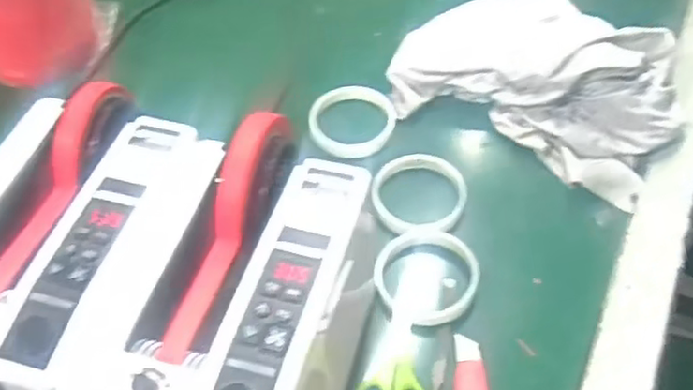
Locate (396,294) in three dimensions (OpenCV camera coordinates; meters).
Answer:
(0.041, 0.082, 0.561)

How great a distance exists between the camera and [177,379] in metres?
0.385

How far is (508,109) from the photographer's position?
67.8 cm

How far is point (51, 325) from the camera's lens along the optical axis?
16.01 inches

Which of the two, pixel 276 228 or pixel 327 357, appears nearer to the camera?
pixel 276 228

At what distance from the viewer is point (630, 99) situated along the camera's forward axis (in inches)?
24.07

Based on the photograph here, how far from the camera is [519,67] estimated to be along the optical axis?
0.661 metres

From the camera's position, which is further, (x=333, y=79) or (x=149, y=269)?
(x=333, y=79)

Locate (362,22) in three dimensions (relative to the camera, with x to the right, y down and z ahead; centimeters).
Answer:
(1.9, -20.3, 80.1)

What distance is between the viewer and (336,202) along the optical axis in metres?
0.455

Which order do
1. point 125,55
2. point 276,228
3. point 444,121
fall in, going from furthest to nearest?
point 125,55 → point 444,121 → point 276,228

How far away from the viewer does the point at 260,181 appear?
45.7cm

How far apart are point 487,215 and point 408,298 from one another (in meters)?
0.118

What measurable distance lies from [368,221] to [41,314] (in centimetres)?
28.8

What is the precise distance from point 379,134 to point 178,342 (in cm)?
32.8

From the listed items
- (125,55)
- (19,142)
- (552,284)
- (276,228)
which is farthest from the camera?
(125,55)

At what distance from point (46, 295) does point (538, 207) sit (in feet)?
1.373

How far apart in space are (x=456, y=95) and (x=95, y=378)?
454 millimetres

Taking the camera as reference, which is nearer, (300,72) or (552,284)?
(552,284)

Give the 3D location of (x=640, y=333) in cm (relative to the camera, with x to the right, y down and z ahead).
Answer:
(23.2, 10.9, 53.7)

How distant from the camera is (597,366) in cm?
52.6

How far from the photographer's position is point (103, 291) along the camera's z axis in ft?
1.374

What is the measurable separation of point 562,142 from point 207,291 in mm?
369
